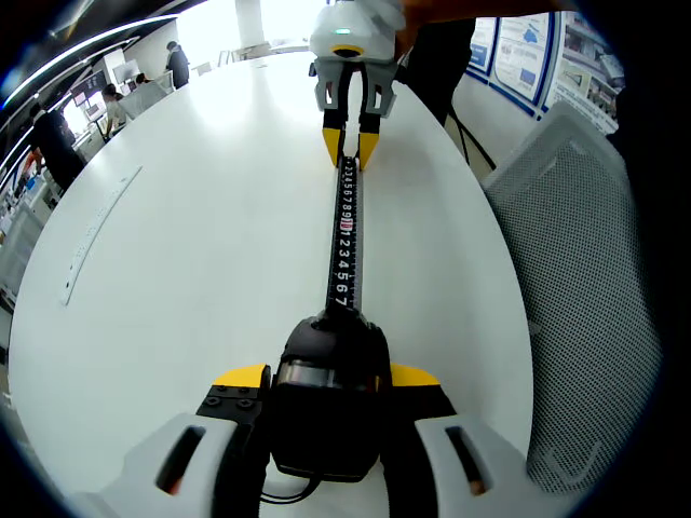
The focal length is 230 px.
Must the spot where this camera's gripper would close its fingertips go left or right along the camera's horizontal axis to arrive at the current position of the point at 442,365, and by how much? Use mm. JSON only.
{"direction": "right", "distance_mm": 73}

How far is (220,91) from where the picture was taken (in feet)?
1.719

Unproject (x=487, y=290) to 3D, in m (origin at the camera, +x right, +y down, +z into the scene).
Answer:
(0.136, 0.024, 0.172)

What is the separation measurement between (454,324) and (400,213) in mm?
117

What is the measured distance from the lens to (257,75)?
2.040 feet

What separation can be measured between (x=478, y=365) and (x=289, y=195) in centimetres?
23.5

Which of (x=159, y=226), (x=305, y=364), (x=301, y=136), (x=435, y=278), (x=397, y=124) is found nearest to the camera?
(x=305, y=364)

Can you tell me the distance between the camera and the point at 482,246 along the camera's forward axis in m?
0.198

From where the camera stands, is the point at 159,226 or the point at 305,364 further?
the point at 159,226

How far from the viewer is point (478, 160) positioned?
5.055ft

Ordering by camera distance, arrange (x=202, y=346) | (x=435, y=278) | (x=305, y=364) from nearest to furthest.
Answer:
(x=305, y=364) < (x=202, y=346) < (x=435, y=278)

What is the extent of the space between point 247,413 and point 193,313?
0.417 feet

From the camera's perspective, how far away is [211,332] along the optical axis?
0.151m

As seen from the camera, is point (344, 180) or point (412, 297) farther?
point (344, 180)

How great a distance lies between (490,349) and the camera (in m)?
0.145

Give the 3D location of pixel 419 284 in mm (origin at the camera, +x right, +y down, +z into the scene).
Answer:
(67, 16, 176)

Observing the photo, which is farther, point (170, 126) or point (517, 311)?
point (170, 126)

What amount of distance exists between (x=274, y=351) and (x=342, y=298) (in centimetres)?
6.1

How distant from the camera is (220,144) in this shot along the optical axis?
298 mm

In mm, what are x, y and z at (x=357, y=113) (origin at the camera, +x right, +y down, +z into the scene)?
(39, -273, 348)

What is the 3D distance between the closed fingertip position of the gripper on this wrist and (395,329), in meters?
0.058

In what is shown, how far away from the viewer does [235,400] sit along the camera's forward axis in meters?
0.072

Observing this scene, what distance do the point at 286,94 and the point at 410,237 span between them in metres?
0.484

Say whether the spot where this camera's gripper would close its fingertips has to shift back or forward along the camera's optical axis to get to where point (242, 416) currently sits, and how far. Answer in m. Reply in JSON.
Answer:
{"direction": "back", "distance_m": 0.053}

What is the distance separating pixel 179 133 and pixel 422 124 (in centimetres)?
50.4

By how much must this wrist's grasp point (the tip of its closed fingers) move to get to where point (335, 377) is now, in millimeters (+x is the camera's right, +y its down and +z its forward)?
(-4, -21, -47)

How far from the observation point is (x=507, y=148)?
3.998ft
